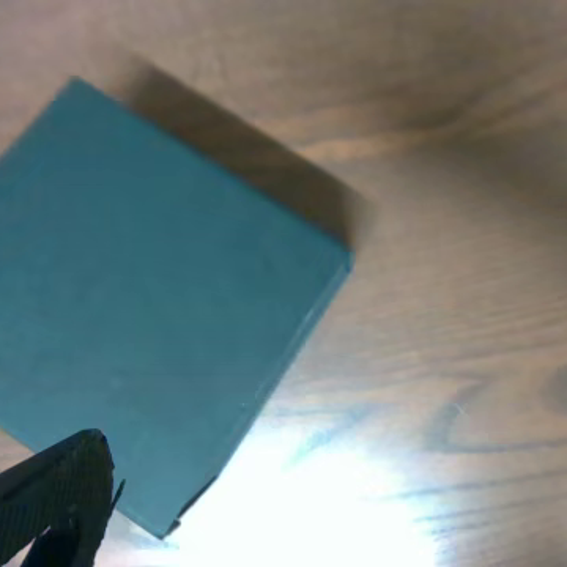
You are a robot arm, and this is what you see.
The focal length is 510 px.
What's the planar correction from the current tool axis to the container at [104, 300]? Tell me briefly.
Go 14.0 cm to the left and 5.8 cm down.
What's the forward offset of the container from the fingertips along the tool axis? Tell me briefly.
18.4 cm or so.
